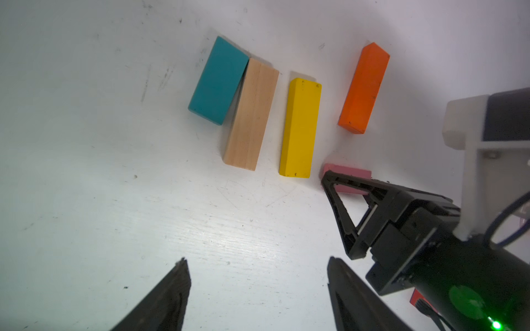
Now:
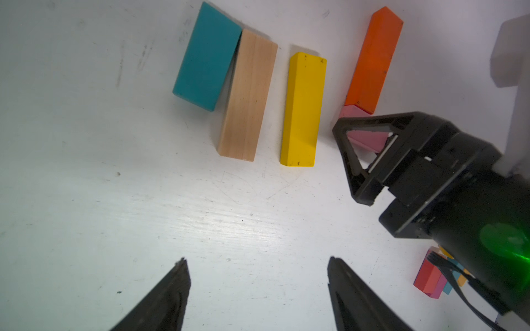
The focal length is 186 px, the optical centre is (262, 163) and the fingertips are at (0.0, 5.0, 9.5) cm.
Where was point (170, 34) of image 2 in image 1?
[188, 60]
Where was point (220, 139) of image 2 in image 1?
[226, 150]
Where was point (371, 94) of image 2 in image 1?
[362, 116]
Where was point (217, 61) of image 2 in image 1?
[226, 83]
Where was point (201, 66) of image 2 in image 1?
[213, 87]
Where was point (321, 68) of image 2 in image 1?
[317, 92]
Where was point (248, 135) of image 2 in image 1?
[250, 147]
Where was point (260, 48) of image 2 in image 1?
[264, 74]
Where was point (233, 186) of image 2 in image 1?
[235, 192]
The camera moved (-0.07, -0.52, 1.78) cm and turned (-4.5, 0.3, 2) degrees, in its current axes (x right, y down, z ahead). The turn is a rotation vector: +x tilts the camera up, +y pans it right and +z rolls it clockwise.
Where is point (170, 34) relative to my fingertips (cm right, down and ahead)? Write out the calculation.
Match in image 1: (188, 60)
Lens distortion: small
Corrected for the turn = (188, 60) rotated by (4.5, -0.3, -2) degrees = (179, 43)
Disparity in x = 179 - 170 = 9 px, too small to triangulate
Depth by eye ≈ 12.9 cm
Right of the camera ≈ -6.4 cm
Down from the camera ≈ -8.4 cm
From the fingertips = (right, down, depth) - fingertips = (-6.4, -8.4, 12.9) - (0.0, 5.0, 9.5) = (-6.4, -13.4, 3.4) cm
Between the fingers? no
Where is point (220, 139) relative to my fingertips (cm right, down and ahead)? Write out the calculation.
Match in image 1: (226, 150)
Lens distortion: small
Corrected for the turn = (226, 150) rotated by (4.5, -0.3, -2) degrees = (224, 136)
Disparity in x = 224 - 220 = 4 px, too small to triangulate
Depth by eye ≈ 14.6 cm
Right of the camera ≈ -3.3 cm
Down from the camera ≈ -1.7 cm
From the fingertips = (right, down, depth) - fingertips = (-3.3, -1.7, 14.6) - (0.0, 5.0, 9.5) = (-3.3, -6.7, 5.1) cm
Between the fingers? no
